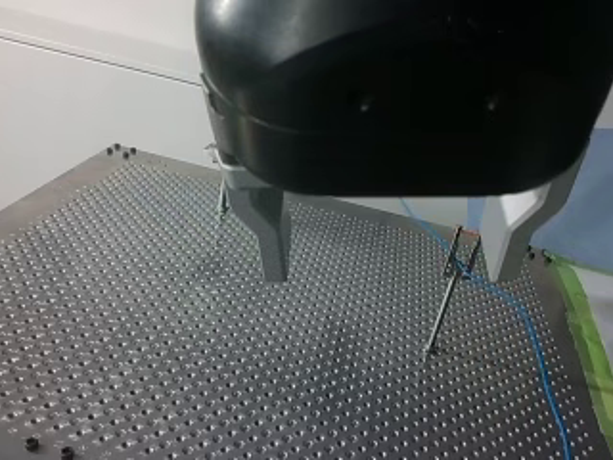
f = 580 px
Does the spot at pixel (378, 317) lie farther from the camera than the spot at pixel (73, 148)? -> no
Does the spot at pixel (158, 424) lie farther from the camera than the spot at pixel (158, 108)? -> no
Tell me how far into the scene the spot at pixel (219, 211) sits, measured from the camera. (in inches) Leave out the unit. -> 36.6
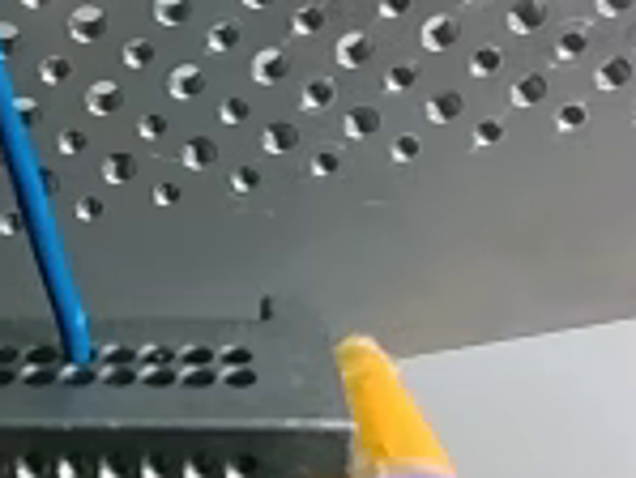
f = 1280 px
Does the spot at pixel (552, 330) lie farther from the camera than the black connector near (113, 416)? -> yes
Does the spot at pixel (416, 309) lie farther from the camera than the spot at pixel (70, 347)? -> yes
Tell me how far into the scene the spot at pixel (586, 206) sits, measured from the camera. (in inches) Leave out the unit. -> 13.5
